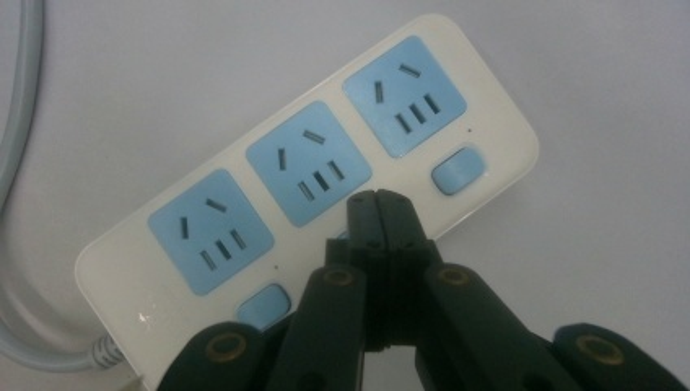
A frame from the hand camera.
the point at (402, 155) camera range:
126 millimetres.
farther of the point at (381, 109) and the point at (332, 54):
The point at (332, 54).
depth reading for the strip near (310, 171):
125 millimetres.
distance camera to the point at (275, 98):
156 millimetres.
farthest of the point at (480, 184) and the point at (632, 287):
The point at (632, 287).
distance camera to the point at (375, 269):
78 millimetres.
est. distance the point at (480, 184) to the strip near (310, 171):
61 millimetres.
